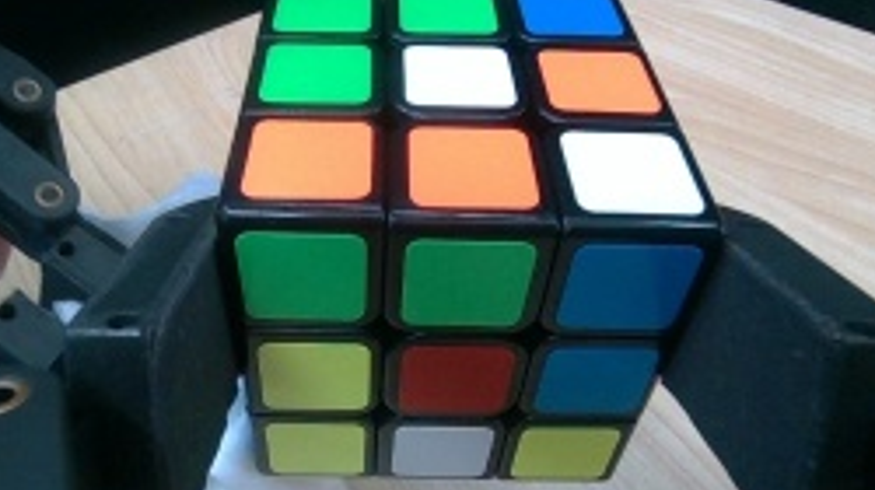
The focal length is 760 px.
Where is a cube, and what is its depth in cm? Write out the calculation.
Pixel: (460, 236)
Edge pixels: (218, 225), (718, 237)
Apparent size = √((718 − 218)² + (237 − 225)²) = 500 px
Real size ≈ 5.0 cm
Depth = focal length × real size / apparent size = 760 × 5.0 / 500 = 7.6 cm
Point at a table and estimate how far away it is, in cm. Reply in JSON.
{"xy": [866, 152], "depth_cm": 31.6}
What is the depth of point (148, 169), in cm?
36.9
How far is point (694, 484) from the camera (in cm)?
21.5
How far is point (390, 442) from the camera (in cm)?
9.8
